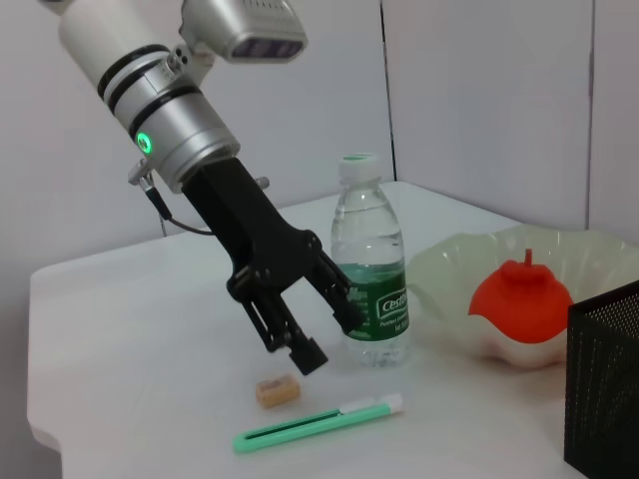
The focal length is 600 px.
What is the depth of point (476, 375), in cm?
48.8
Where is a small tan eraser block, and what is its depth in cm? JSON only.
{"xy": [272, 393], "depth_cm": 47.7}
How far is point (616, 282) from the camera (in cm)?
54.4
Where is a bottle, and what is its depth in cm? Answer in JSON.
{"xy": [366, 241], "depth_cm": 47.5}
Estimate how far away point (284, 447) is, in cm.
43.3
